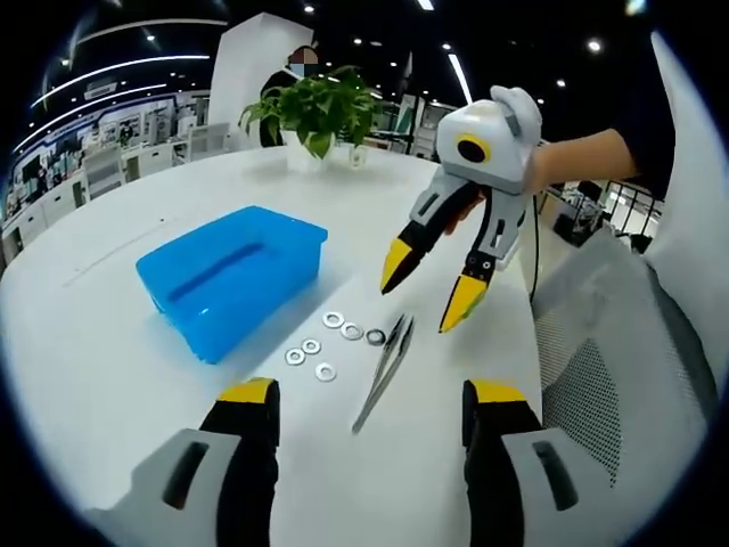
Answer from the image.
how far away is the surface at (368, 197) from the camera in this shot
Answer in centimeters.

52.6 centimeters.

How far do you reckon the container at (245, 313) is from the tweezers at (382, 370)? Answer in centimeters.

11.4 centimeters.

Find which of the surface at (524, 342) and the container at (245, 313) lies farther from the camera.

The surface at (524, 342).

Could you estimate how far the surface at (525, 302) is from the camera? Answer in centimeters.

28.7 centimeters.

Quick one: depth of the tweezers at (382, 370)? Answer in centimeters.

17.6 centimeters.

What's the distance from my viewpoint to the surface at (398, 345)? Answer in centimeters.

19.9 centimeters.

